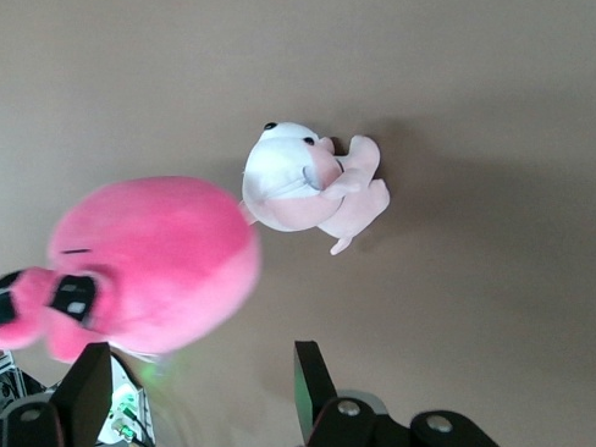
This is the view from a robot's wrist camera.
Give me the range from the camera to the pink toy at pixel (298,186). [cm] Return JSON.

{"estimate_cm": 45.0}

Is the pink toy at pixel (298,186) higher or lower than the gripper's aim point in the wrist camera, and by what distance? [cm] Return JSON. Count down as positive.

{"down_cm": -2.9}

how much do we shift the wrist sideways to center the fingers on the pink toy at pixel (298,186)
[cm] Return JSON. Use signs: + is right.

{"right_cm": 7.6}

